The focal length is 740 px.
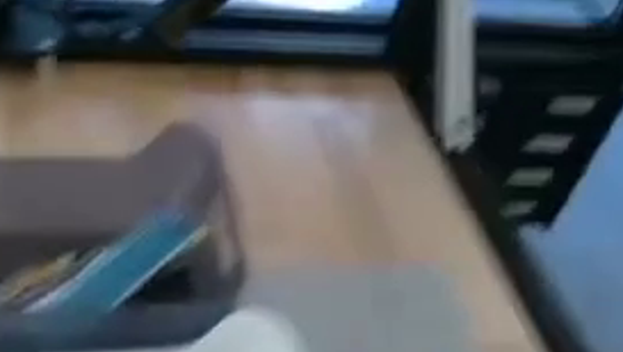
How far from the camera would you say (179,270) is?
1.397 feet

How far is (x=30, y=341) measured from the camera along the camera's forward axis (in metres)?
0.315

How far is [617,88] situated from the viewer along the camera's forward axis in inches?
30.27

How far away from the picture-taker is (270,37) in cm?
66.9

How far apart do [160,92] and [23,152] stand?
0.432 ft

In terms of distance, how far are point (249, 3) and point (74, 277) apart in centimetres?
37.8

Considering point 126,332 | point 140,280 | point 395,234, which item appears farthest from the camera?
point 395,234

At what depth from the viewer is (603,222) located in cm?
208.4

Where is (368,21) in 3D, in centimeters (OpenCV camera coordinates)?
(4.9, -13.9, 70.8)

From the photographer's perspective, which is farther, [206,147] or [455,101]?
[455,101]

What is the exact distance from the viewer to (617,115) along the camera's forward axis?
78.9 centimetres

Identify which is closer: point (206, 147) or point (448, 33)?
point (206, 147)

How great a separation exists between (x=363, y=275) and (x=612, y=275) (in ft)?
5.259

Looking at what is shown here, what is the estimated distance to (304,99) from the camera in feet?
2.103

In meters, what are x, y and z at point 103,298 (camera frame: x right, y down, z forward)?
(-0.108, 0.063, 0.370)

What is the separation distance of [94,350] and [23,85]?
1.039ft

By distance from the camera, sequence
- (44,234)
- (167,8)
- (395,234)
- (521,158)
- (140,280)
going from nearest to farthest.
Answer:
(140,280) → (44,234) → (395,234) → (167,8) → (521,158)

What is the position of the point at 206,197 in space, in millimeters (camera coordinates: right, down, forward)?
(-62, 13, 430)

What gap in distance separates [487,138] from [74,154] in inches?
16.51

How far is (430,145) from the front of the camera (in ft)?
2.057

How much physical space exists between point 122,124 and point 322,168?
0.513 ft

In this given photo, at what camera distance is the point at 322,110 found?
2.072ft

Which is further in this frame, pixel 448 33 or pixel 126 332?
pixel 448 33
